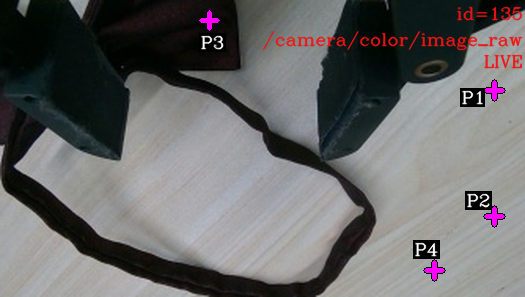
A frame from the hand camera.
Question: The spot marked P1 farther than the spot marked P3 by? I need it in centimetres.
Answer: 2.1 centimeters

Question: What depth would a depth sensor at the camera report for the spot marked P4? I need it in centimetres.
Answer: 19.1 centimeters

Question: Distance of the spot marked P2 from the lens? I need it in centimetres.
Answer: 17.8 centimeters

